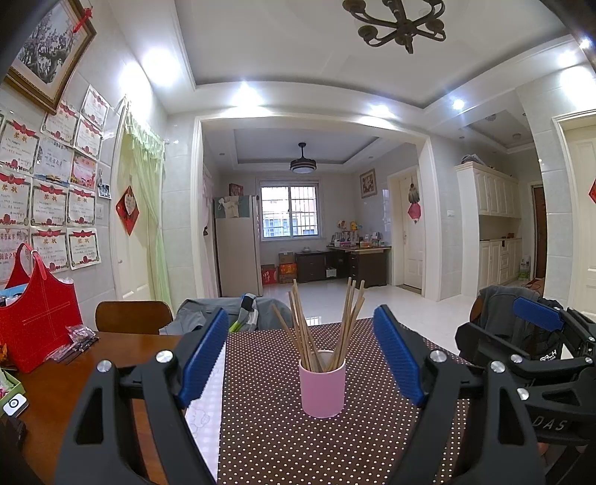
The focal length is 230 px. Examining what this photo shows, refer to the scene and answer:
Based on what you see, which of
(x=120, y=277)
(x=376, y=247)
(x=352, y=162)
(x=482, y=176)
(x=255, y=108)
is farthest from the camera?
(x=352, y=162)

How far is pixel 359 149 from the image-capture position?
154.96 inches

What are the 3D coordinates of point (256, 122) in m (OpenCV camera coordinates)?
(-0.498, -1.458, 2.306)

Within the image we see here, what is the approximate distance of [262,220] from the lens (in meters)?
4.772

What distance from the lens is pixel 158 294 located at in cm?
191.8

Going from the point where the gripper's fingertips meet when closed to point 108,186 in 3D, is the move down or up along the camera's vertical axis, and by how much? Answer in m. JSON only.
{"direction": "up", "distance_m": 0.427}

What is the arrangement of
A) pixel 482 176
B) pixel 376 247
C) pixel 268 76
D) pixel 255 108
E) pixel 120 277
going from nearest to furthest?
pixel 120 277, pixel 268 76, pixel 255 108, pixel 482 176, pixel 376 247

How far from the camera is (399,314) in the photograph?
2.488 meters

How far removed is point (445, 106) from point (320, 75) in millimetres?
1563

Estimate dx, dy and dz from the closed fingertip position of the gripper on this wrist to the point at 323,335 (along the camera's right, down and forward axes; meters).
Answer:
(0.074, 0.229, 0.535)

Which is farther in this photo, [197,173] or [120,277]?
[197,173]

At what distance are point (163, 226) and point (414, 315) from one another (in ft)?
9.597

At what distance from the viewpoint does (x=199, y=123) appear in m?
2.053

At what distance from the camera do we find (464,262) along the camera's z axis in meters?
2.748

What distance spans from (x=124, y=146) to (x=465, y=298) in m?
4.178

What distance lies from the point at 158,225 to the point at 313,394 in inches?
85.61

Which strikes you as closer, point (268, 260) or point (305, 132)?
point (305, 132)

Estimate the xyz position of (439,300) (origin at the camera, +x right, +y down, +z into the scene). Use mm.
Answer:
(1944, 716, 2705)

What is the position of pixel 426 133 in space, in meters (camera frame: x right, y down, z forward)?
(1.837, -1.687, 2.639)

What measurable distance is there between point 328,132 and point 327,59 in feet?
5.726

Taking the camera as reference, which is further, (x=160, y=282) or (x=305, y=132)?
(x=305, y=132)

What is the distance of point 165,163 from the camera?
1.979 meters

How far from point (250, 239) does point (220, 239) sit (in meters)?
0.502

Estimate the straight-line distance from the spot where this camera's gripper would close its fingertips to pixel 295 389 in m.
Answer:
0.377

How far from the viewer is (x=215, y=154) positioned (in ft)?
11.465

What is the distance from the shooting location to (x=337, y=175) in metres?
5.012

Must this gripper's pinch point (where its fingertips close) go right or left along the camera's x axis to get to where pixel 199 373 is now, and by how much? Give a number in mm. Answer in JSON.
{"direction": "left", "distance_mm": 39}
